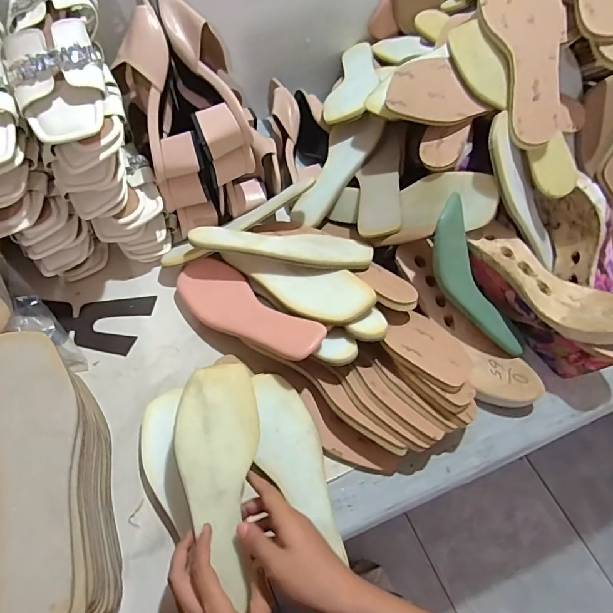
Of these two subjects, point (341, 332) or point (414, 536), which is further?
point (414, 536)

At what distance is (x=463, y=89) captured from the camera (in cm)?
58.5

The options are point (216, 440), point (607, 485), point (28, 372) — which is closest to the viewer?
point (28, 372)

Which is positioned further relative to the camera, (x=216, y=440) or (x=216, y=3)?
(x=216, y=3)

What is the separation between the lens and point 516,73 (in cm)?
56.5

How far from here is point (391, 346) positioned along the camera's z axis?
531 millimetres

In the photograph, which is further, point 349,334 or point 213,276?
point 213,276

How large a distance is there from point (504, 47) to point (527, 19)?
0.04m

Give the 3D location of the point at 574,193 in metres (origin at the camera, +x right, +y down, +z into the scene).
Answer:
(0.337, -0.143, 0.613)

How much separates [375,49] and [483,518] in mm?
1135

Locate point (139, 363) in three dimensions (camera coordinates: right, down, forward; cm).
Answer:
(-22.3, 7.6, 56.0)

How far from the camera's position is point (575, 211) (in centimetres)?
62.3

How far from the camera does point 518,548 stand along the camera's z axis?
1.18 metres

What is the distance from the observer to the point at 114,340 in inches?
22.55

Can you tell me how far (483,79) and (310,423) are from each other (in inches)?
18.64

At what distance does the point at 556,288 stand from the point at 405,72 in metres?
0.33

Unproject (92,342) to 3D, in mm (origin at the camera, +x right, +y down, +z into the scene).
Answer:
(-291, 50, 565)

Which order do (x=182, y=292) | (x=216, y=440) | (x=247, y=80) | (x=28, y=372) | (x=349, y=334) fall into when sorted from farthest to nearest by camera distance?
(x=247, y=80), (x=182, y=292), (x=349, y=334), (x=216, y=440), (x=28, y=372)

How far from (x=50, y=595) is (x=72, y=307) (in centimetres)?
39.1

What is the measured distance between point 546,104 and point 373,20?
1.225 feet

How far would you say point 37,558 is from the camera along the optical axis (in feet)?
0.97

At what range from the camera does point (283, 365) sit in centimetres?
55.7

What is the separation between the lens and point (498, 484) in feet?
4.10
